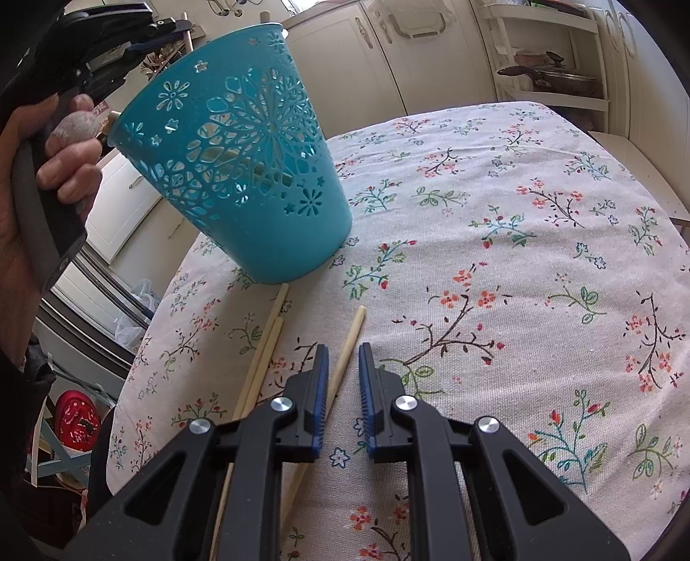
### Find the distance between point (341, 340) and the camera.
141 millimeters.

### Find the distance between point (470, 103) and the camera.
723 millimeters.

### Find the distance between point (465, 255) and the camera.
141 millimeters.

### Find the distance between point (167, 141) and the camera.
93 millimeters.

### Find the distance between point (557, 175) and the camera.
144 millimeters.

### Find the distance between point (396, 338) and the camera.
128 millimeters.

